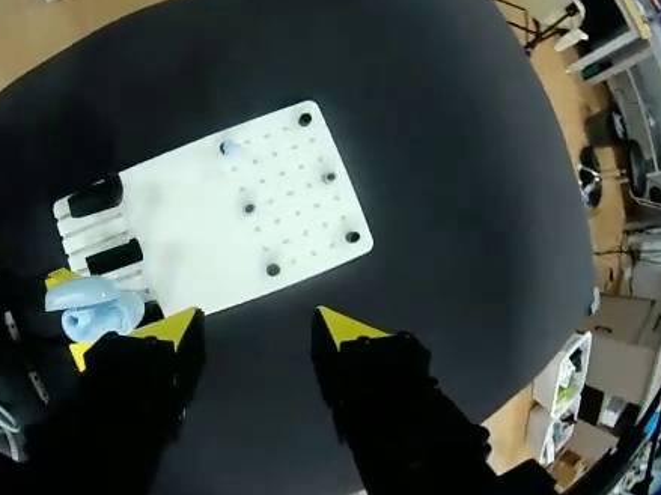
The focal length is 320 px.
Tell me the distance from the camera to the spot at x=298, y=339. A rough figure will do. Spell it out. Thirty-one centimetres.
How far are the spot at x=306, y=220 and the spot at x=298, y=339 from each other? A rough figure will do. Spell it out. Twelve centimetres.
Next, the distance between the spot at x=51, y=197 and the spot at x=158, y=62. A rough figure will do. Spell it out. Nineteen centimetres.
Looking at this photo, what's the depth of the spot at x=246, y=291? A rough figure will do. Spell it out. Twenty-nine centimetres.
